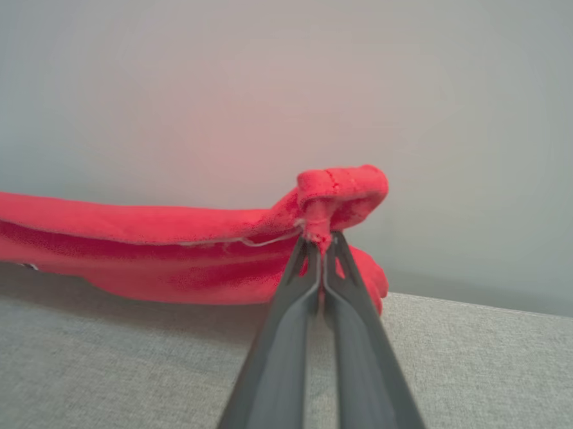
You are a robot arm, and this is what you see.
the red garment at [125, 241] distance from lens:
177 mm
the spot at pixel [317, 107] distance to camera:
302 mm
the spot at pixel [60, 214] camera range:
195 mm
